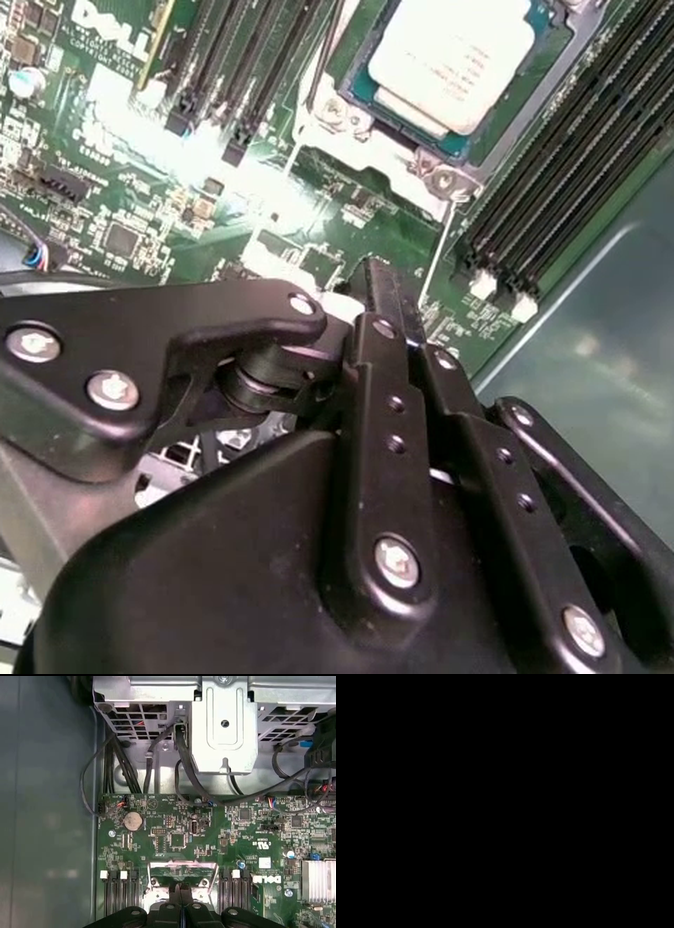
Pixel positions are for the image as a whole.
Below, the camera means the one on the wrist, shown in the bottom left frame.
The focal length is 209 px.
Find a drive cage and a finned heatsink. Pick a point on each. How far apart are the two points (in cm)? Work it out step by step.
Drive cage: pixel (225, 723), depth: about 15.2 cm
Finned heatsink: pixel (319, 881), depth: about 21.9 cm
Gap across the image: about 18.5 cm
Depth gap = 21.9 - 15.2 = 6.7 cm
Total distance = sqrt(gap across the image^2 + depth gap^2) = sqrt(18.5^2 + 6.7^2) = 19.7 cm
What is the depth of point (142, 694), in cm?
15.4
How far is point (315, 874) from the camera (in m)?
0.219
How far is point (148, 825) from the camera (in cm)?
23.0
